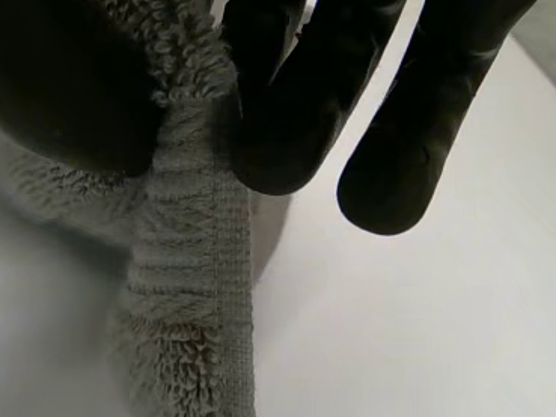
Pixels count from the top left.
**Question:** Estimate depth: the spot at (324, 313). Measure in millimeters. Tell me briefly.
**Answer:** 286mm.

**Question:** The spot at (507, 288) vs the spot at (261, 282): how much deeper into the scene is the first (millimeters)? Tell me briefly.
**Answer:** 115mm farther.

**Question:** What's the depth to the spot at (502, 121) (millimeters)? Tell me briefly.
**Answer:** 525mm or so.

**Question:** Estimate the true distance between the spot at (318, 199) and the spot at (546, 356). Measure in millimeters. Tell me briefly.
**Answer:** Best guess: 173mm.

**Question:** Tell me how far into the scene the spot at (318, 199) sits, measured from the camera. Measure in millimeters. Tell me briefly.
**Answer:** About 326mm.

**Question:** the depth at the spot at (270, 262) (millimeters)? Tell me briefly.
**Answer:** The depth is 282mm.

